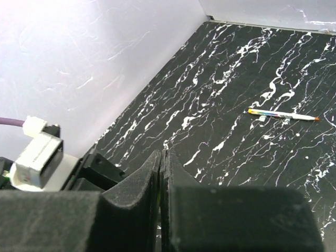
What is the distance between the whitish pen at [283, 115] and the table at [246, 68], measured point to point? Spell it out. Eighteen centimetres.
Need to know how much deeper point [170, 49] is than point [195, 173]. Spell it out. Thirty-one centimetres.
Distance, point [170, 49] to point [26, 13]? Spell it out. Forty-two centimetres.
